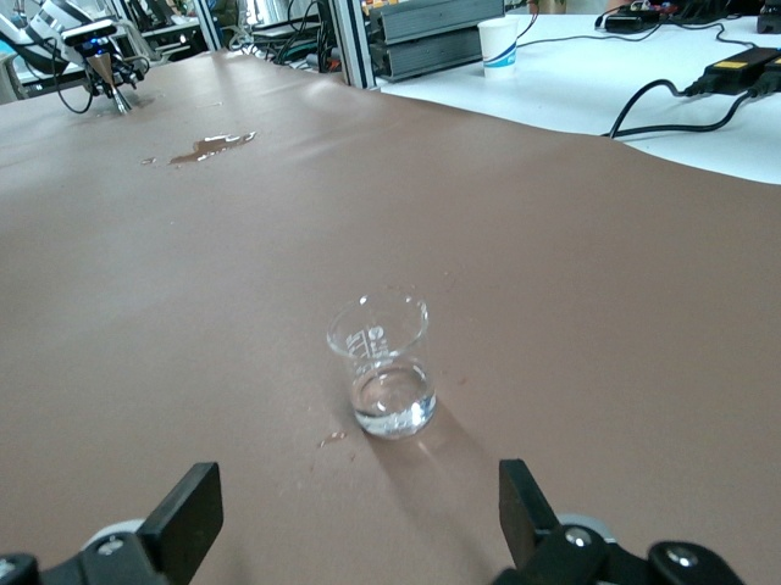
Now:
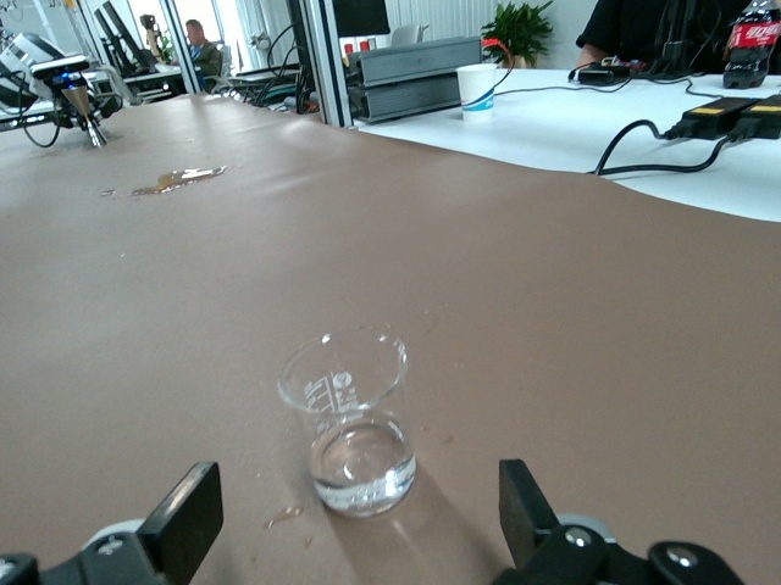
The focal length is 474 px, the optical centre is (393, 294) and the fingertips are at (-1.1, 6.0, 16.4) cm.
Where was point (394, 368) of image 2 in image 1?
[417, 323]
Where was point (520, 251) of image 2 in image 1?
[534, 216]
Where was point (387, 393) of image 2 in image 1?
[412, 343]
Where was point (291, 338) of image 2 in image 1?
[328, 297]
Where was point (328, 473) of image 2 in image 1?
[366, 405]
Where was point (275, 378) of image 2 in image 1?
[323, 331]
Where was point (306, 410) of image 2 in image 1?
[349, 355]
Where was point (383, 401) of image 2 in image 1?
[409, 349]
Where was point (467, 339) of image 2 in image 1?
[482, 297]
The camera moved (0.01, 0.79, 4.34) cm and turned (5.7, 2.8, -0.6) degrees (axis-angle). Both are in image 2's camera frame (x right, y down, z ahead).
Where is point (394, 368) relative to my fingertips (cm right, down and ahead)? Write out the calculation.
Same point in image 1: (417, 323)
Lens distortion: small
Without the rotation = (417, 323) rotated by (-5.7, -2.8, 0.6) degrees = (393, 371)
Shift in y = 371 - 368 = 3 px, too small to triangulate
Estimated depth ≈ 26.0 cm
Right of the camera = (x - centre x) · depth / focal length = (394 - 393) · 26.0 / 474 = 0.1 cm
Down from the camera = (y - centre y) · depth / focal length = (368 - 294) · 26.0 / 474 = 4.1 cm
From the fingertips = (right, down, depth) - fingertips = (0.1, 4.1, 26.0) - (-1.1, 6.0, 16.4) = (1.2, -1.9, 9.6) cm
Is that point where the fingertips would close? no
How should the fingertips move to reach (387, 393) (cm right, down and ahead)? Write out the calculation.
Same point in image 1: (412, 343)
Lens distortion: small
Without the rotation = (412, 343) rotated by (-5.7, -2.8, 0.6) degrees = (388, 391)
Shift in y = 391 - 393 = -2 px, too small to triangulate
Estimated depth ≈ 22.7 cm
Right of the camera = (x - centre x) · depth / focal length = (387 - 393) · 22.7 / 474 = -0.3 cm
Down from the camera = (y - centre y) · depth / focal length = (393 - 294) · 22.7 / 474 = 4.7 cm
From the fingertips = (right, down, depth) - fingertips = (-0.3, 4.7, 22.7) - (-1.1, 6.0, 16.4) = (0.8, -1.3, 6.3) cm
Is that point where the fingertips would close? no
